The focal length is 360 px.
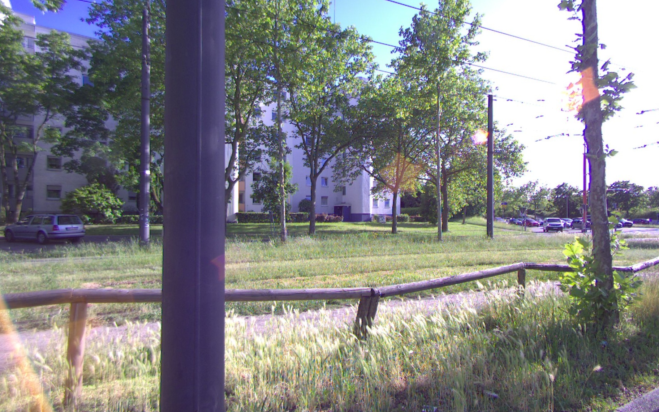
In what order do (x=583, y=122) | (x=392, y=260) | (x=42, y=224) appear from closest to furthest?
(x=583, y=122) < (x=392, y=260) < (x=42, y=224)

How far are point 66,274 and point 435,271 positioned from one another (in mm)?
8183

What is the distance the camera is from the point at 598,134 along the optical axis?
426 centimetres

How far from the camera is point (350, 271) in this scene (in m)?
8.39

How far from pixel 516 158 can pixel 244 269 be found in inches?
1225

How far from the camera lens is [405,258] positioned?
10020 millimetres

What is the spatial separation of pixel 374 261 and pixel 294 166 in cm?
4166

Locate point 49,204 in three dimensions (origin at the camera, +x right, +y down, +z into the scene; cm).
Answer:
(-2725, -12, 3506)

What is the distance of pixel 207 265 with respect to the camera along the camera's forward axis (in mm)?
9298

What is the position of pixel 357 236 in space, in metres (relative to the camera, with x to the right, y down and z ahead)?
(1.32, 1.41, 16.86)

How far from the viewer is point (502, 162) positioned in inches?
1361

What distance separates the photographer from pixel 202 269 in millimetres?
8104

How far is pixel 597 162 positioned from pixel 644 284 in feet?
8.25

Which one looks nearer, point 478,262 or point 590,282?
point 590,282

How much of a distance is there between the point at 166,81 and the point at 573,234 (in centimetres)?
461

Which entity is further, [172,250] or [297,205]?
[297,205]

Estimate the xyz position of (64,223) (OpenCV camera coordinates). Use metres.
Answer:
(-13.17, 0.85, 17.88)

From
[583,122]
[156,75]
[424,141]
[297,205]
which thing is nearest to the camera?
[156,75]

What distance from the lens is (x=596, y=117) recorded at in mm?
4266

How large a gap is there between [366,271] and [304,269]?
1.48m

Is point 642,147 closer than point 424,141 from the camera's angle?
Yes

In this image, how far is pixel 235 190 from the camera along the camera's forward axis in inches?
1628

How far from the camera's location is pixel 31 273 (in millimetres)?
7844
